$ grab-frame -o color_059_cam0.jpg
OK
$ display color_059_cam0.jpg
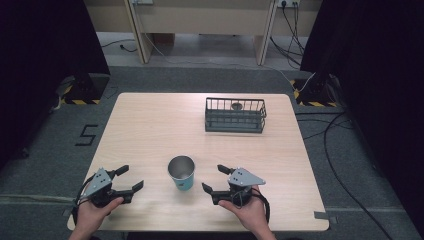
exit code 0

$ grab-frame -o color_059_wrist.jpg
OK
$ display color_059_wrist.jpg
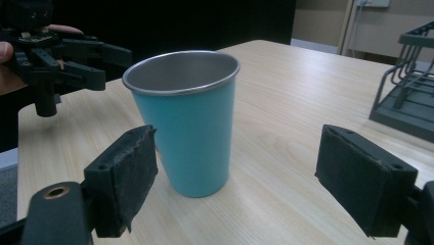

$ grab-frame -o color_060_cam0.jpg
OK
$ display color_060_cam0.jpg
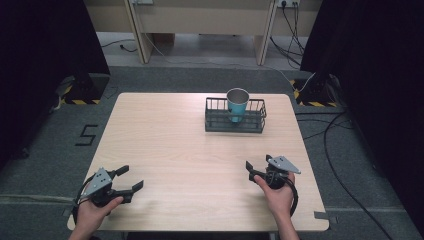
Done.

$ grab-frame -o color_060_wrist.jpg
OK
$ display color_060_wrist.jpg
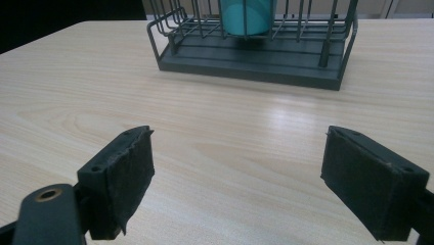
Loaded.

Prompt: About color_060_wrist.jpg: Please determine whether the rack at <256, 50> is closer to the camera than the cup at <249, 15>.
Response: No

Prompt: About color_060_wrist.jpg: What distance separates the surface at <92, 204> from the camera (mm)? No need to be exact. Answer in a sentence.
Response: The surface at <92, 204> has a depth from the camera of 65 millimeters.

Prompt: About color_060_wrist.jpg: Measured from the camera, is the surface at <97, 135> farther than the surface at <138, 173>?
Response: Yes

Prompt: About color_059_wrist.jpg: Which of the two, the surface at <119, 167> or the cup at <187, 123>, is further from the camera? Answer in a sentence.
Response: Checking the surface at <119, 167> against the cup at <187, 123>, the farther from the camera turns out to be the cup at <187, 123>.

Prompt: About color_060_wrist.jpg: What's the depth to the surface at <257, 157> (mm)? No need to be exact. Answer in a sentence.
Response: The picture puts the surface at <257, 157> at a depth of 176 millimeters.

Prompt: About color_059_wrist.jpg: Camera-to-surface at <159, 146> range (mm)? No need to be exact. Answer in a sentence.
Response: The surface at <159, 146> lies at roughly 176 millimeters from the camera.

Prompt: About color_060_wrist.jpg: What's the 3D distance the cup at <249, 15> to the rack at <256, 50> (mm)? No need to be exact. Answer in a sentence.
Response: In the real scene, the cup at <249, 15> and the rack at <256, 50> are separated by 47 millimeters, point to point.

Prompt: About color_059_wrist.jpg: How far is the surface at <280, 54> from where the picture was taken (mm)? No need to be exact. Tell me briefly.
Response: The camera depth at the surface at <280, 54> is 526 millimeters.

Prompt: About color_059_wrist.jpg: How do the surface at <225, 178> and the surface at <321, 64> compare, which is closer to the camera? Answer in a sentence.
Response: Out of the surface at <225, 178> and the surface at <321, 64>, closest to the camera is the surface at <225, 178>.

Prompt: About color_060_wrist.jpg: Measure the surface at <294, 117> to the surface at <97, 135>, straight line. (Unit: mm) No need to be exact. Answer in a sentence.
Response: The distance of the surface at <294, 117> from the surface at <97, 135> is about 194 millimeters.

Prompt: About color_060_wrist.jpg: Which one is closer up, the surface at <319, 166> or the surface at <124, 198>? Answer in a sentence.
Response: The nearer to the camera, of the surface at <319, 166> and the surface at <124, 198>, is the surface at <124, 198>.

